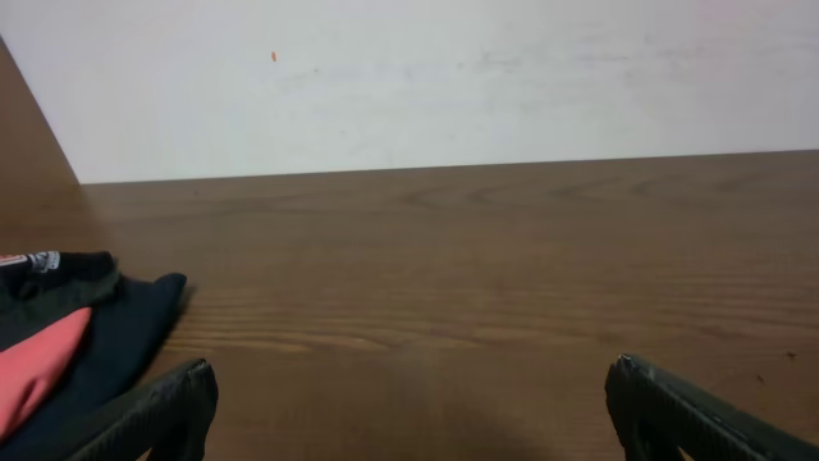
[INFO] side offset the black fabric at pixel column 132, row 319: 223 millimeters to the left
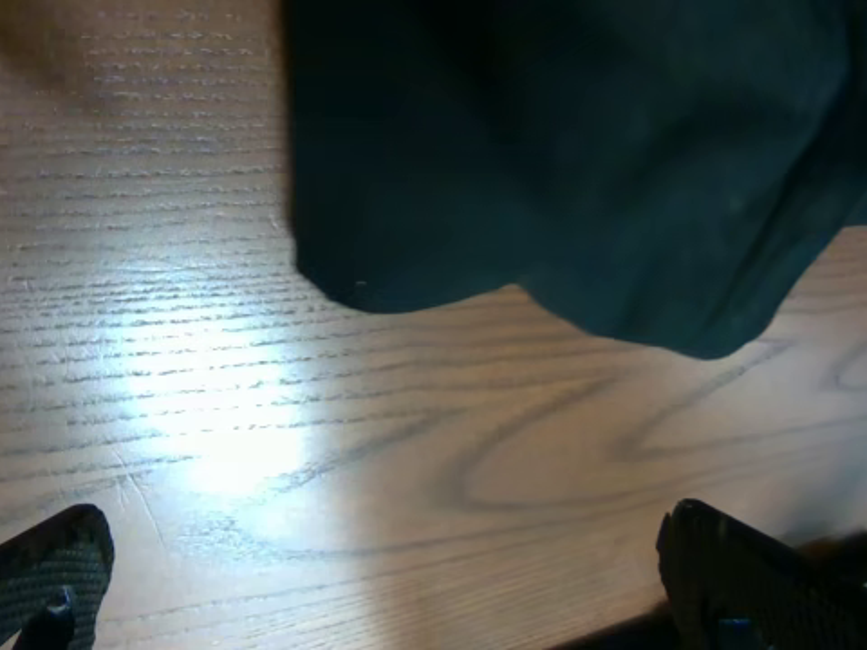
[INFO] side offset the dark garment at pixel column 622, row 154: 76 millimeters to the right
